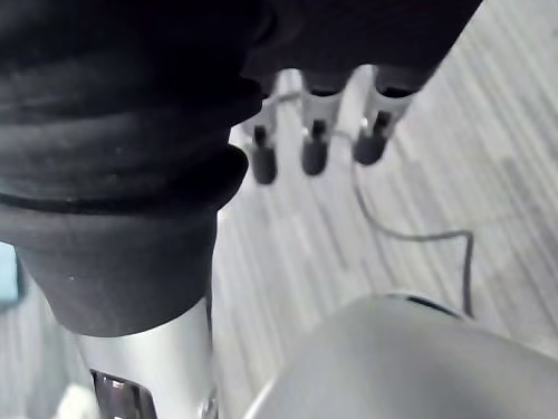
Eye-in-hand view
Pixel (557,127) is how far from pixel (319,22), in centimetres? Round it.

58

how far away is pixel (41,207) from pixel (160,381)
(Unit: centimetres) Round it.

6

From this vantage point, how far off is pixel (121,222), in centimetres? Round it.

8

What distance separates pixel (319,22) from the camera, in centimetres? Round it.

8

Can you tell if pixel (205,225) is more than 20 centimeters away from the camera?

no

